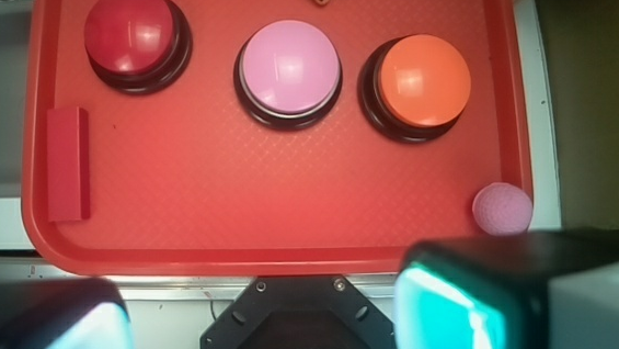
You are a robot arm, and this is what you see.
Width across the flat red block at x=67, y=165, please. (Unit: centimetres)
Roughly 3.1 centimetres.
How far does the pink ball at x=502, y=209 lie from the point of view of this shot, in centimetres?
Roughly 27.0 centimetres.
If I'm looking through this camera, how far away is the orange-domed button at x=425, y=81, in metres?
Roughly 0.263 metres.
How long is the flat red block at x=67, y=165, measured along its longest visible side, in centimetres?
Roughly 8.9 centimetres.
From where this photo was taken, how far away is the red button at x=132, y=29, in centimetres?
Roughly 26.3 centimetres.
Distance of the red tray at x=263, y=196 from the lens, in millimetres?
Roughly 290 millimetres.
